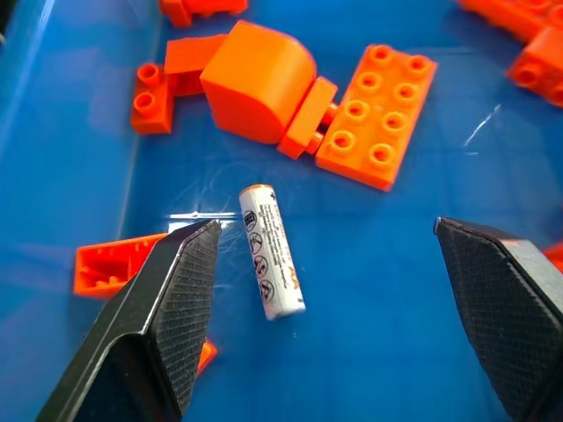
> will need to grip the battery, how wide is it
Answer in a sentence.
Width-wise, the battery comes in at 13 millimeters.
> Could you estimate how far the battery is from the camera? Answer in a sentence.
The battery sits 123 millimeters from the camera.
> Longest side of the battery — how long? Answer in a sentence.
The span of the battery along its longest direction is 49 millimeters.
